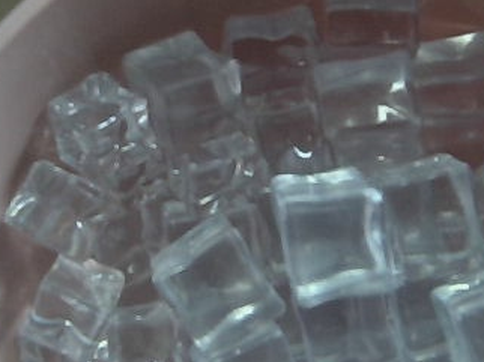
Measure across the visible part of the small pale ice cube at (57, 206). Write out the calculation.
Physical size ~ 1.9 cm
Edges: (41, 243), (72, 175)
Apparent size = sqrt((72 - 41)**2 + (243 - 175)**2) = 75 px
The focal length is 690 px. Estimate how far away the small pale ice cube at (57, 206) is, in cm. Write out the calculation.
Distance from the camera = focal length * physical size / apparent size = 690 * 1.9 / 75 = 17.5 cm
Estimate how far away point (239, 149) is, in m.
0.171
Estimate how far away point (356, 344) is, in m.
0.168
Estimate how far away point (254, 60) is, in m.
0.173
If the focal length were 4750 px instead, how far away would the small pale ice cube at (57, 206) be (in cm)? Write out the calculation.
Distance from the camera = focal length * physical size / apparent size = 4750 * 1.9 / 75 = 120.3 cm
